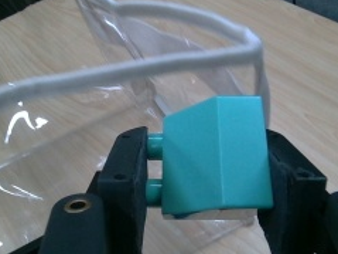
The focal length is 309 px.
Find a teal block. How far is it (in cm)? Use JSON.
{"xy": [216, 155], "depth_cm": 8.6}
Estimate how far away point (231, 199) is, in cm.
8.1
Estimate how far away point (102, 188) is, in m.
0.07
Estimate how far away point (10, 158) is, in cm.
36.3
